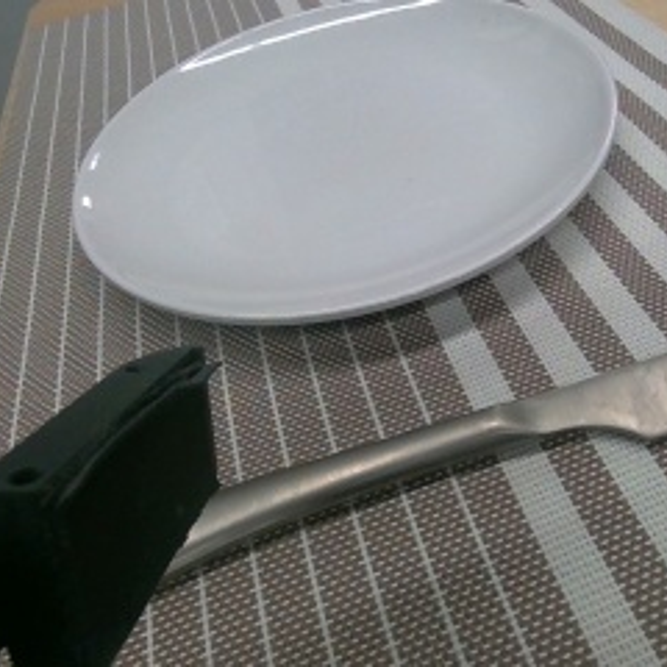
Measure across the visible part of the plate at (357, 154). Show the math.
True size ≈ 19.0 cm
Opposite edges: (79, 232), (612, 87)
Size in the image = √((612 − 79)² + (232 − 87)²) = 552 px
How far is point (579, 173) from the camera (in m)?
0.19
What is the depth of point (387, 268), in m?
0.19
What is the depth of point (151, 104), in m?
0.26
